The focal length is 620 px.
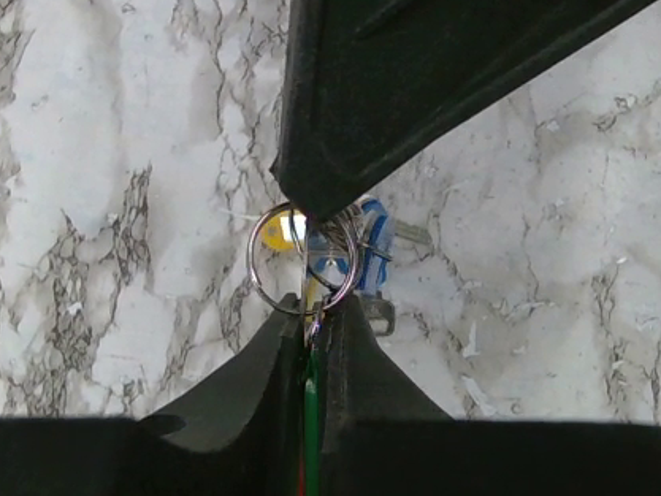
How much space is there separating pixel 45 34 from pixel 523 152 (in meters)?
0.300

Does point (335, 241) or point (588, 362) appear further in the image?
point (588, 362)

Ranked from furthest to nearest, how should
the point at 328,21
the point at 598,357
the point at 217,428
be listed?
the point at 598,357
the point at 328,21
the point at 217,428

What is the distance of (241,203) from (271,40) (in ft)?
0.330

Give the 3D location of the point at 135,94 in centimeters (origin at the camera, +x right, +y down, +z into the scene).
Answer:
(-11.7, -9.2, 37.4)

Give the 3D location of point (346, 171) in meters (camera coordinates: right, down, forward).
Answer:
(0.003, -0.014, 0.115)

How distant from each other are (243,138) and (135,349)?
13.4 centimetres

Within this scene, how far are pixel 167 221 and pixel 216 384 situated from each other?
0.281 meters

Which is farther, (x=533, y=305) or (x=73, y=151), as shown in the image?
(x=73, y=151)

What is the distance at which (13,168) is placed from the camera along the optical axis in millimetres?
376

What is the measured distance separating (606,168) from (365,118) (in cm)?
27.0

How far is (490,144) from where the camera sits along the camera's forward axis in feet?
1.133

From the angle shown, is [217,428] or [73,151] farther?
[73,151]

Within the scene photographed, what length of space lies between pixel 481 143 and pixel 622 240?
9.2 cm

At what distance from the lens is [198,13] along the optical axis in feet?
1.237

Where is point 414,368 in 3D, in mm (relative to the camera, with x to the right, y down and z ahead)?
(45, 64, 333)

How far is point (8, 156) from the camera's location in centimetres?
37.7

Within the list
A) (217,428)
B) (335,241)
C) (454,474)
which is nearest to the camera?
(454,474)

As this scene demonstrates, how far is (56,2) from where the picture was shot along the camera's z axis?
15.31 inches

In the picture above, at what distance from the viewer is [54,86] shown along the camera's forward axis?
38.1 centimetres

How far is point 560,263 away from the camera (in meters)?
0.332

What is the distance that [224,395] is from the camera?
8.7cm

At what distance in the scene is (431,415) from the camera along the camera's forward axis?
0.269 ft
